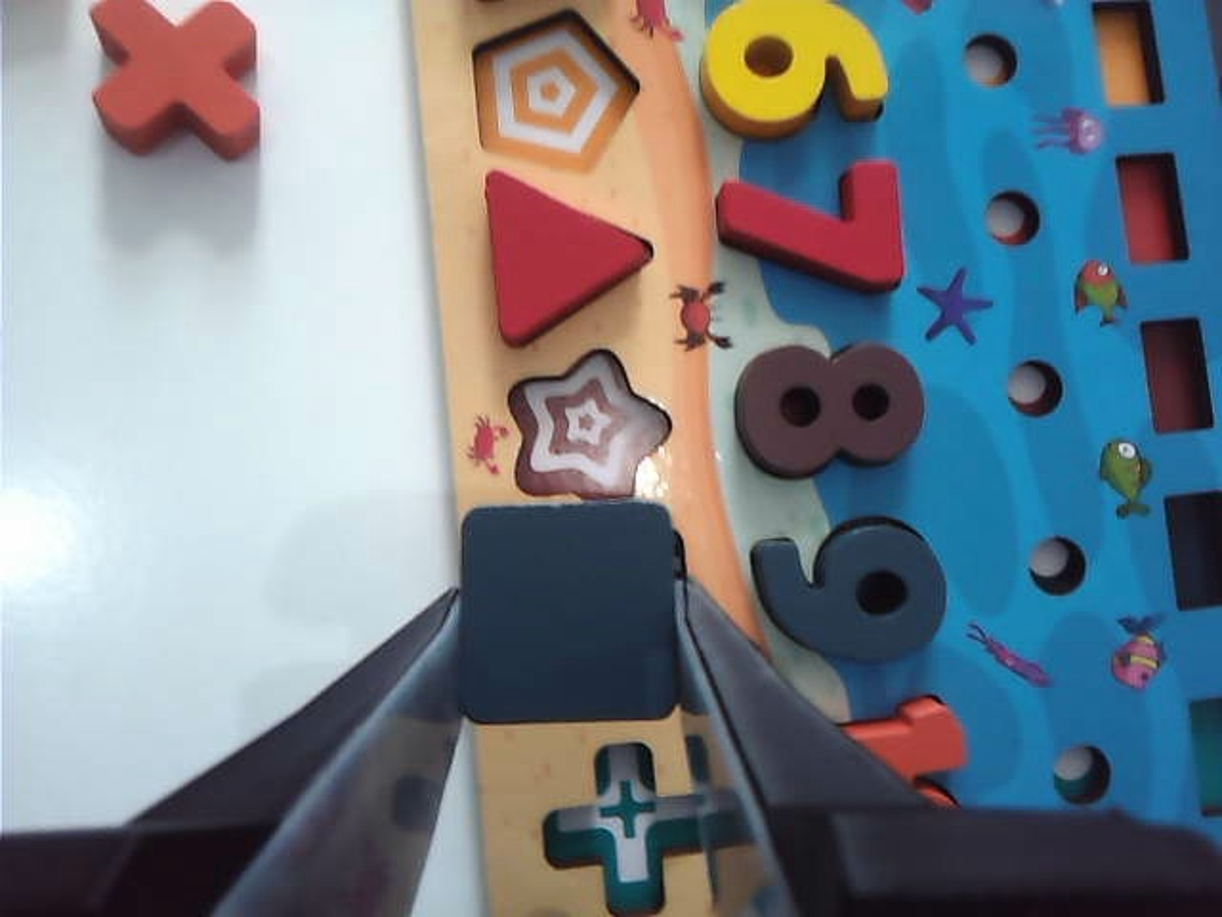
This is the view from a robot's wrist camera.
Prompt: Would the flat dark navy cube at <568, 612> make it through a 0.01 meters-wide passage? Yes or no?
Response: no

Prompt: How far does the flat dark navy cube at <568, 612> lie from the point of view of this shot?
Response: About 11.2 centimeters.

